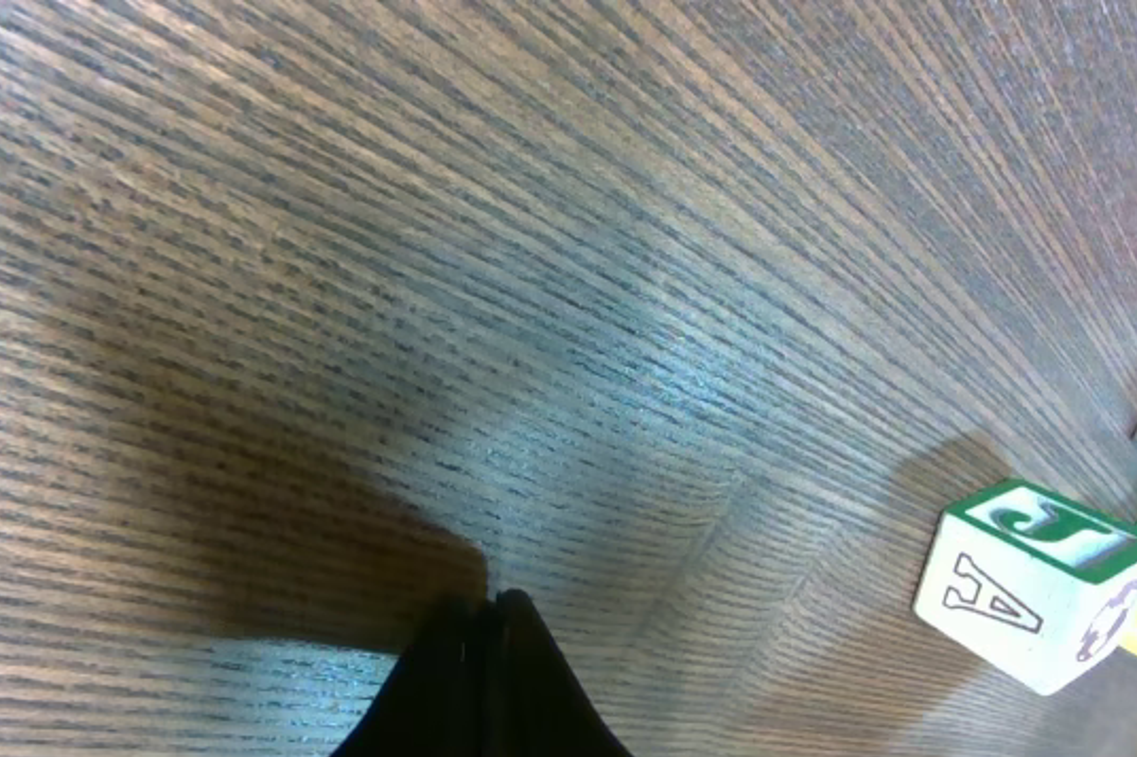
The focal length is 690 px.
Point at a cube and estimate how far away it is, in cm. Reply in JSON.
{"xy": [1036, 569], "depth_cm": 14.1}
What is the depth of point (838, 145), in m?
0.10
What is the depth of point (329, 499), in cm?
8.1
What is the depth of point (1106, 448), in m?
0.19
